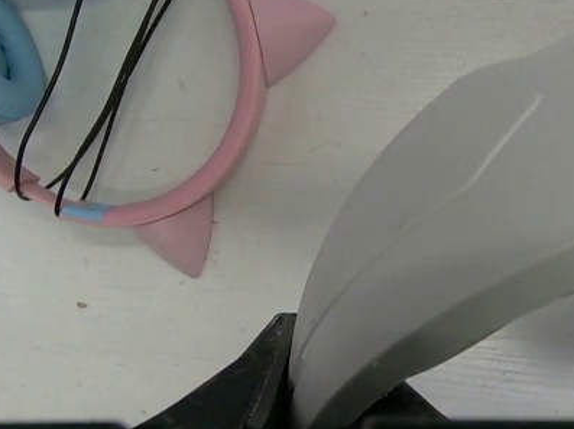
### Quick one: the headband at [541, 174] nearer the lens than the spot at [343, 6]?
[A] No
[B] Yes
B

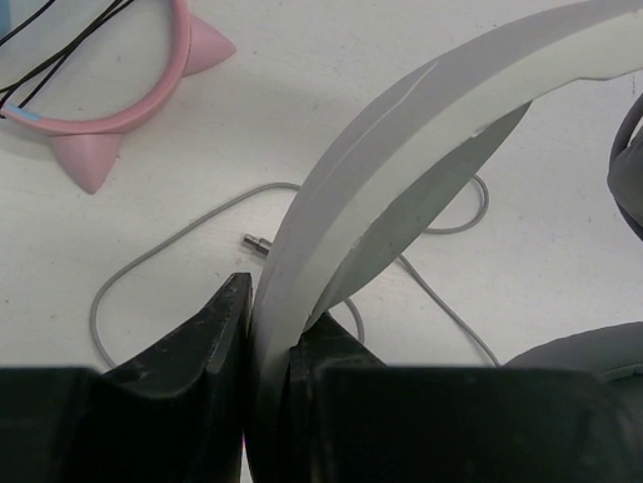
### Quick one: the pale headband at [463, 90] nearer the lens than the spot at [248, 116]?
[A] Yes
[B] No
A

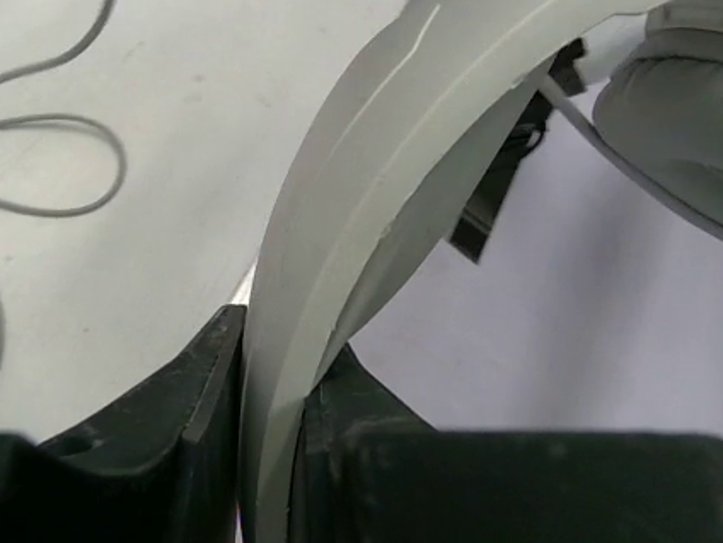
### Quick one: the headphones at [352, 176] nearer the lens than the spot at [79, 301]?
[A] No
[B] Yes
B

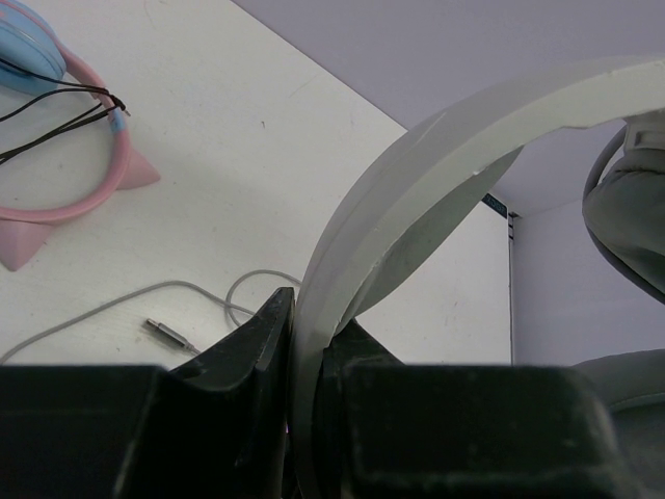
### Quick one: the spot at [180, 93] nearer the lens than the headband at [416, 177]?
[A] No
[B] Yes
A

